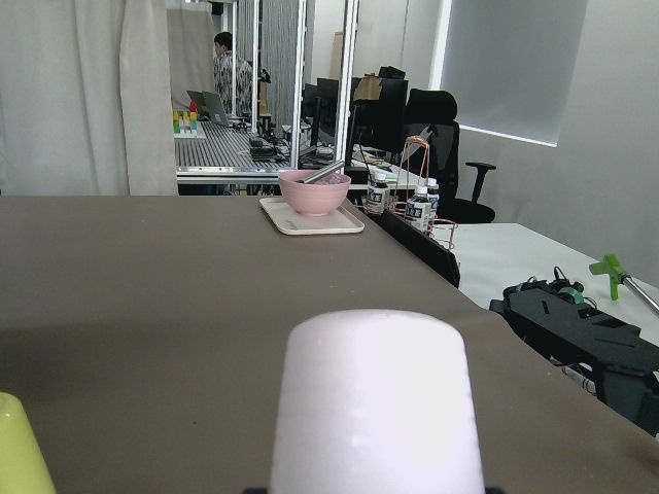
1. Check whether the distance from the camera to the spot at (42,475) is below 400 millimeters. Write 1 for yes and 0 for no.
1
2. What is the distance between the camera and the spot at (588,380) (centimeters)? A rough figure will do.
72 centimeters.
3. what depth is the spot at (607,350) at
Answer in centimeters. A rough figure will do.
67 centimeters.
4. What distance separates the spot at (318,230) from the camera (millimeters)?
1143 millimeters.
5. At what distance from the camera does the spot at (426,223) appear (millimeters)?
1196 millimeters.
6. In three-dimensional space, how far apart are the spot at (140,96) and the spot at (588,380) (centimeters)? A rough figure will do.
171 centimeters.
